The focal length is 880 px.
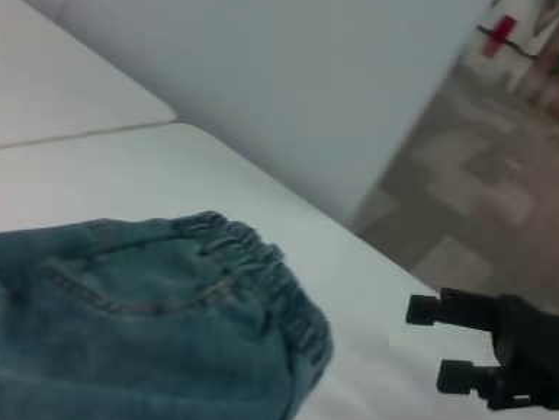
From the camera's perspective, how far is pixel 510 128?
548.2cm

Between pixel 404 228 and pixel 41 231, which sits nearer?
pixel 41 231

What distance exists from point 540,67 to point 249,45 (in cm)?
525.9

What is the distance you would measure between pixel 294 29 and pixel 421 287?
0.277m

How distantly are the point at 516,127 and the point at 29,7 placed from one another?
16.145 ft

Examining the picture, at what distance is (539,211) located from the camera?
4.325 m

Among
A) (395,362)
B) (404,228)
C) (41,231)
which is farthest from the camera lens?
(404,228)

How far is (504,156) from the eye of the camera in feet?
15.902

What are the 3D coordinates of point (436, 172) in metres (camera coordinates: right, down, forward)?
(0.708, -0.172, 4.007)

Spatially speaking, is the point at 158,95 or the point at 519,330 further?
the point at 158,95

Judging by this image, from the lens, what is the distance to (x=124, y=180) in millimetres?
686

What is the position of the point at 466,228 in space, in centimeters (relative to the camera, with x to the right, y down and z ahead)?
(73.5, 7.3, 350.1)

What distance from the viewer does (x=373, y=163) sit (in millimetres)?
853

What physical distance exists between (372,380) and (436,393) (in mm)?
60

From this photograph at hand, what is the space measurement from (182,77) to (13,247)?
0.462 m

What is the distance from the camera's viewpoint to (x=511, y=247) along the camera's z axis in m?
3.578

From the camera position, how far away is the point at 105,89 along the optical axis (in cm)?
84.5

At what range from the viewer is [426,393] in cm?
63.5

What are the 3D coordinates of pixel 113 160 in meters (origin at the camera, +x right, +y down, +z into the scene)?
(-0.133, -0.040, 0.709)

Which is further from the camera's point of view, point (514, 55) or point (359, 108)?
point (514, 55)

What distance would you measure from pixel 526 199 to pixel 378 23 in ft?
12.275

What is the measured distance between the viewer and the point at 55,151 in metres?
0.669

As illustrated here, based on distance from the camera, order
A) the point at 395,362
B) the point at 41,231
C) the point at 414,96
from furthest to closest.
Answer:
1. the point at 414,96
2. the point at 395,362
3. the point at 41,231
